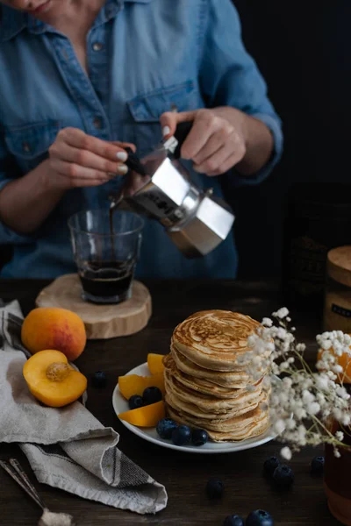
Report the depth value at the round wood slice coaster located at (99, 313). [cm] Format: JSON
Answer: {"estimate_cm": 117.5}
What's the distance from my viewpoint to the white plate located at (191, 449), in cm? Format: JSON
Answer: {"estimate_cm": 91.0}
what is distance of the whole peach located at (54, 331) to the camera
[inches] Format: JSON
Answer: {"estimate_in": 42.2}
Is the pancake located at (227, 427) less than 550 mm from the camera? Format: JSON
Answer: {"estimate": false}
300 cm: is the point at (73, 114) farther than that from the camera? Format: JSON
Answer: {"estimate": false}
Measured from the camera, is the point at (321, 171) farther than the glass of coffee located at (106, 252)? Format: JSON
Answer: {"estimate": true}
